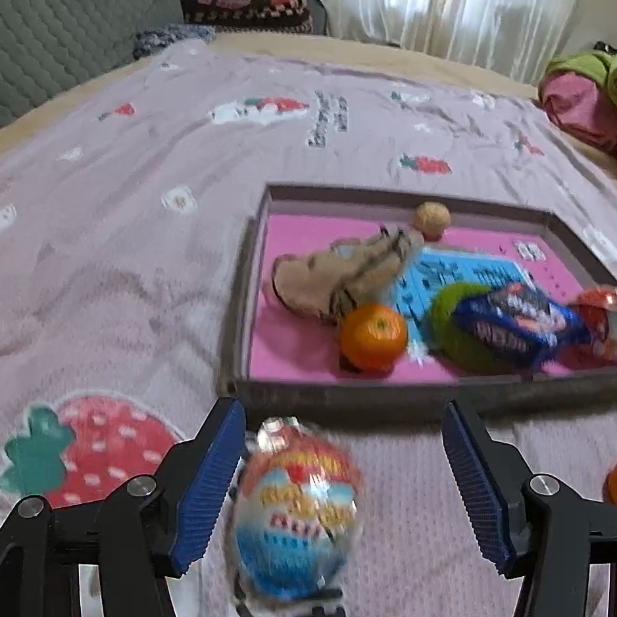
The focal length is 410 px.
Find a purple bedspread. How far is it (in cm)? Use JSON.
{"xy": [44, 270], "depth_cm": 25.2}
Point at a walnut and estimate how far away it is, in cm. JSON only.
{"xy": [431, 220], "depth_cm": 35.4}
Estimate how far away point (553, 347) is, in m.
0.205
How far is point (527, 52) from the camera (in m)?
2.398
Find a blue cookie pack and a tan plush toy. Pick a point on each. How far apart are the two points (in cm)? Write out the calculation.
Blue cookie pack: pixel (519, 324), depth ~ 21.4 cm
Tan plush toy: pixel (337, 279), depth ~ 21.6 cm
Offset across the image ~ 10.5 cm
Depth offset = 21.6 - 21.4 = 0.2 cm
Total distance = sqrt(offset across the image**2 + depth offset**2) = sqrt(10.5**2 + 0.2**2) = 10.5 cm
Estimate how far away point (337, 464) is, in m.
0.152
